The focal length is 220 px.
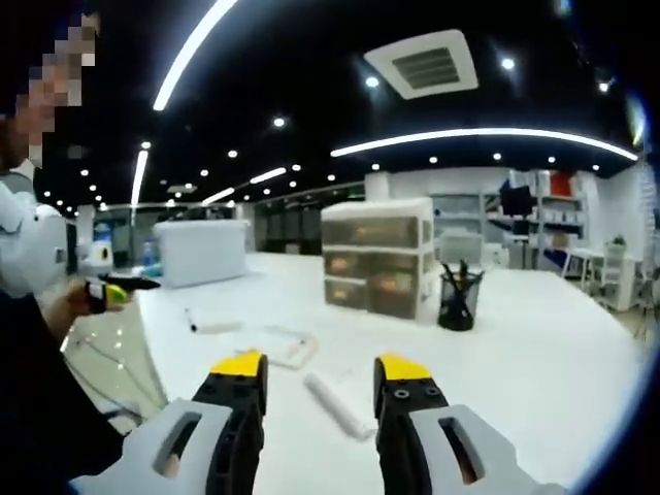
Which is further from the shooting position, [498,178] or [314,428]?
[498,178]

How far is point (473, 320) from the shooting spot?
13.05 inches

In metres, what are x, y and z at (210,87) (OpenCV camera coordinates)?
(-1.412, -2.096, 1.818)

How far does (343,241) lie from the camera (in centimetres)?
47.6

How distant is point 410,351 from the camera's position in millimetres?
299

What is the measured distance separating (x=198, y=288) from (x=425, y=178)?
5.590 meters

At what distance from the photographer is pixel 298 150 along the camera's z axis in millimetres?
4134

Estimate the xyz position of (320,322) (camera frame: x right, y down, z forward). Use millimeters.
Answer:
(-9, 137, 435)

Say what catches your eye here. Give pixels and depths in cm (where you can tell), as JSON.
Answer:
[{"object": "clear case", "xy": [278, 345]}, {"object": "large white box", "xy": [201, 253], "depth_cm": 74.4}, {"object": "marker", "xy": [193, 327], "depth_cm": 36.4}, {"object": "three-drawer organiser", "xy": [376, 258], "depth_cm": 43.0}, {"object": "black pen holder", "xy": [459, 299], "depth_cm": 33.6}]

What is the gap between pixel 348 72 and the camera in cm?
182.3

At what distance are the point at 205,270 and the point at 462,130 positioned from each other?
375.1 cm

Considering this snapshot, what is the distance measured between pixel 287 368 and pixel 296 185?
583.8 centimetres

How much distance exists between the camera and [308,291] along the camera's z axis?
2.206 feet

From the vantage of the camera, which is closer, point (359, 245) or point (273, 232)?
point (359, 245)

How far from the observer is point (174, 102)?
1.890m

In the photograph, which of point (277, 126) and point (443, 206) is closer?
point (277, 126)

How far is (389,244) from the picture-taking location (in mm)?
410

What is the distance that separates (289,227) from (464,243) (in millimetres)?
4608
